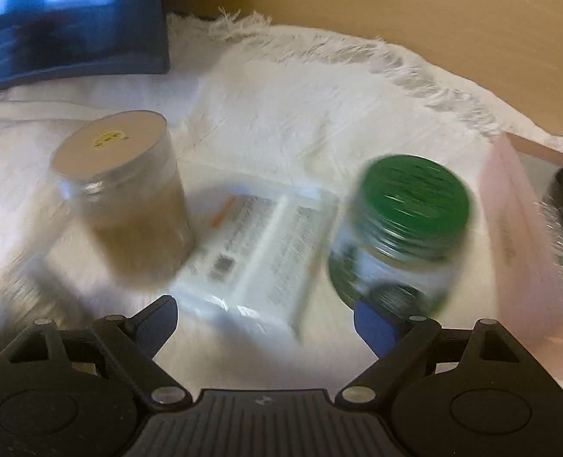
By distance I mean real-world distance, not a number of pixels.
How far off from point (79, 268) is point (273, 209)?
0.505 ft

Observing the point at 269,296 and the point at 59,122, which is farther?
the point at 59,122

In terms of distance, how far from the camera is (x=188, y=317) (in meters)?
0.182

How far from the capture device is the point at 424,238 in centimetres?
12.8

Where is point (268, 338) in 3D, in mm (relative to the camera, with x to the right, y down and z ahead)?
(-7, 62, 174)

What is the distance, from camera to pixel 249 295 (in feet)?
0.587

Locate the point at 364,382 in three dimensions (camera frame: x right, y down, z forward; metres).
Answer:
(0.018, 0.033, 0.062)

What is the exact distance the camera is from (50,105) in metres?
0.336

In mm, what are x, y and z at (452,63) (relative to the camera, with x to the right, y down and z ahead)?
(179, -168, 265)

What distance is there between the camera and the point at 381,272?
0.139m

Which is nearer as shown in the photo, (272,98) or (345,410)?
(345,410)

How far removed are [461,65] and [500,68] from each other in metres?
0.045

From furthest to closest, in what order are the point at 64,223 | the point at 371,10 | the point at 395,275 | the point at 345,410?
the point at 371,10 > the point at 64,223 > the point at 395,275 > the point at 345,410

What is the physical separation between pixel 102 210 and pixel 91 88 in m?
0.317

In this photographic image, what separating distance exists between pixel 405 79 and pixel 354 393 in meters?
0.281

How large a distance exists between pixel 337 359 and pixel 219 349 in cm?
6.6

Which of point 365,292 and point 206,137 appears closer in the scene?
point 365,292

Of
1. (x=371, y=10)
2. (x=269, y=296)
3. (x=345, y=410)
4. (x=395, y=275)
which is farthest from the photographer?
(x=371, y=10)

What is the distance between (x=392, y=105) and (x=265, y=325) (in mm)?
218

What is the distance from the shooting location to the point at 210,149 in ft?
0.967

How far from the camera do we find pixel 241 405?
52mm

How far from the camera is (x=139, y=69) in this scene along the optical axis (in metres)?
0.274

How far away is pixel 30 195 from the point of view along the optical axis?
0.221 meters
